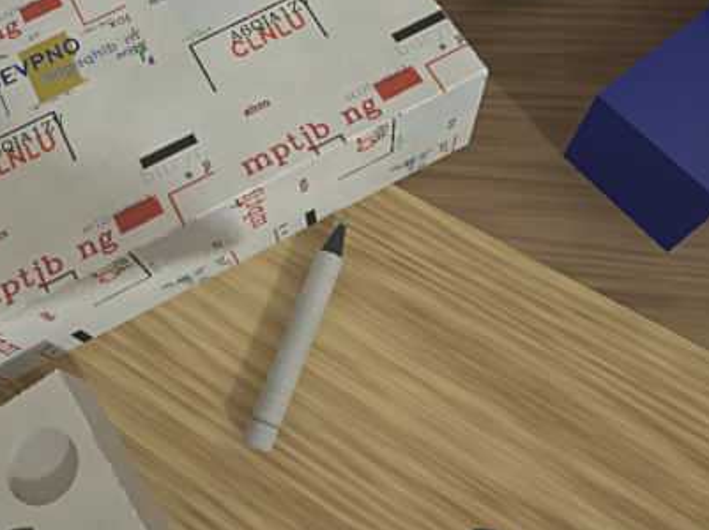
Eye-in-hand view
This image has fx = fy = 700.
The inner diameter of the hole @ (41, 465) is 2.4 centimetres.
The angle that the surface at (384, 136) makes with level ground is 90°.
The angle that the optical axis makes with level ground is 71°.
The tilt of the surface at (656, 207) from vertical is 0°.
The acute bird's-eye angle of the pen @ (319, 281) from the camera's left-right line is 70°.
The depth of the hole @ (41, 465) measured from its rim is 0.5 centimetres.
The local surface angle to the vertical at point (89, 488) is 90°.
